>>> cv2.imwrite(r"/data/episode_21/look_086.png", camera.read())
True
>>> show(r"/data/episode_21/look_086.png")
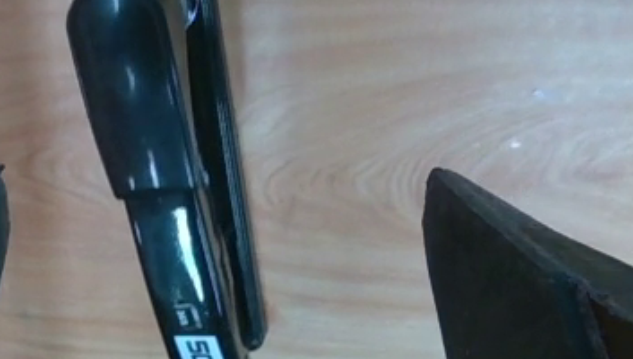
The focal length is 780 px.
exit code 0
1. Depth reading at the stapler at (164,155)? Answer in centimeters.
It's 20.7 cm away.
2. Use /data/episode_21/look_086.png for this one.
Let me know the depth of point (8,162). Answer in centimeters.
I'd estimate 27.1 cm.
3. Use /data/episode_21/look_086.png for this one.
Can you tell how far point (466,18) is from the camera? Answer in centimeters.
Roughly 25.0 cm.
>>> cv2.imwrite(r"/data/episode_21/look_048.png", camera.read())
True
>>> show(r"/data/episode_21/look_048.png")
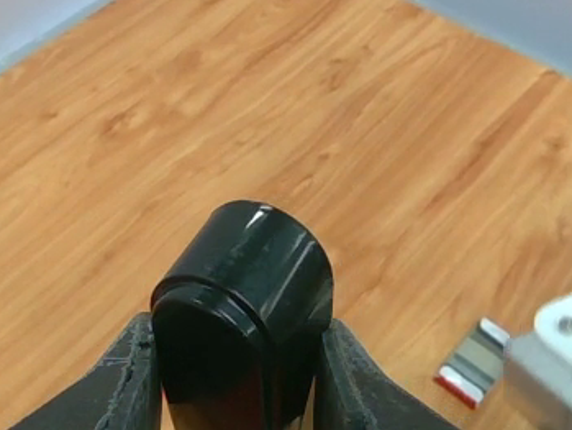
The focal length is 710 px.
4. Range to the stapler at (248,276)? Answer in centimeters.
12.0 cm.
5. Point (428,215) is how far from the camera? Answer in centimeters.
Looks like 65.4 cm.
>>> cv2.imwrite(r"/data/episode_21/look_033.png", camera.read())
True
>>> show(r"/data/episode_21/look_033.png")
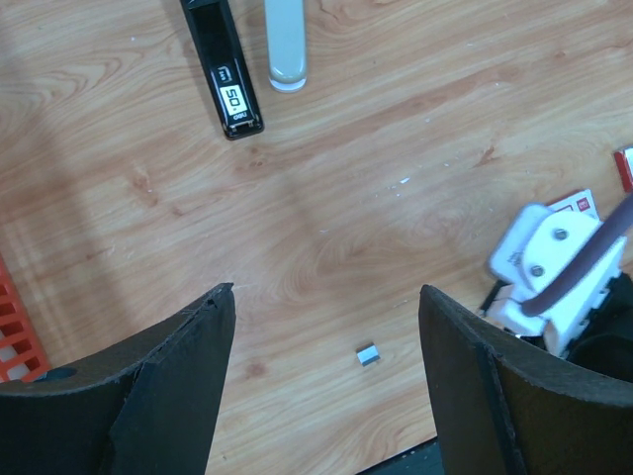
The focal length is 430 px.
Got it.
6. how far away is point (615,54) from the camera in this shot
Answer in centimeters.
Estimated at 36.6 cm.
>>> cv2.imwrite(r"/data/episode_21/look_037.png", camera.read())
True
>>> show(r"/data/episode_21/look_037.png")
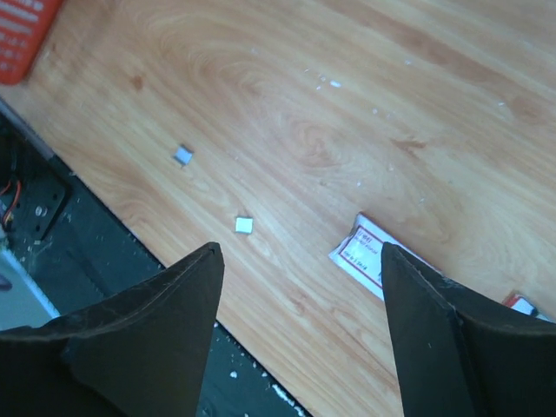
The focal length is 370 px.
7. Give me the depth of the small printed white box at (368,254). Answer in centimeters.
25.4 cm from the camera.
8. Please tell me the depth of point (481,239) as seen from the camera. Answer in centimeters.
Its depth is about 23.5 cm.
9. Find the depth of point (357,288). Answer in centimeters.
It's roughly 26.8 cm from the lens.
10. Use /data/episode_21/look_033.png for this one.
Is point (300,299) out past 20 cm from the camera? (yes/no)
Yes
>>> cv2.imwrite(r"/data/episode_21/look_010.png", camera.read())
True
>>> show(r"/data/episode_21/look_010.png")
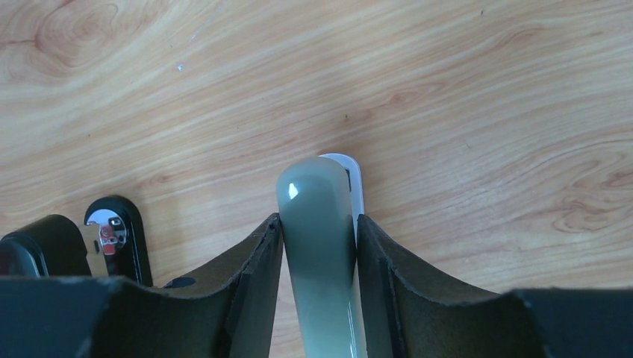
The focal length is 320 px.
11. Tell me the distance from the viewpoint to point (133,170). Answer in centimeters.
The depth is 19.9 cm.
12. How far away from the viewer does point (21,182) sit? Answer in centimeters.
I'd estimate 21.6 cm.
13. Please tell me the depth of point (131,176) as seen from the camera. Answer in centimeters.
It's 19.9 cm away.
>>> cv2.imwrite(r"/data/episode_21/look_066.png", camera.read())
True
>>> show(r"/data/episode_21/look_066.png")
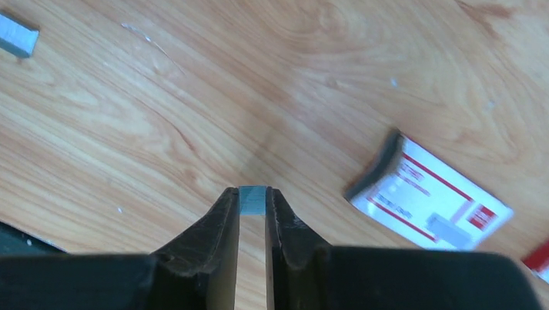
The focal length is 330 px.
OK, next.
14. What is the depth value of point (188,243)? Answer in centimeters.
The depth is 8.4 cm.
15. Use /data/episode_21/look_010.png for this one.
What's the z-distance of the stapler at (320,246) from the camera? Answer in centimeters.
That's 12.8 cm.
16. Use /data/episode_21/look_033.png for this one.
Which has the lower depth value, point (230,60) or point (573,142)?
Point (230,60), I think.
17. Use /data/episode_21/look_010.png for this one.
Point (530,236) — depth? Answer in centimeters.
16.1 cm, roughly.
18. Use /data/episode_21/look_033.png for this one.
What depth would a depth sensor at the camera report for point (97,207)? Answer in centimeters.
The camera is 33.8 cm from point (97,207).
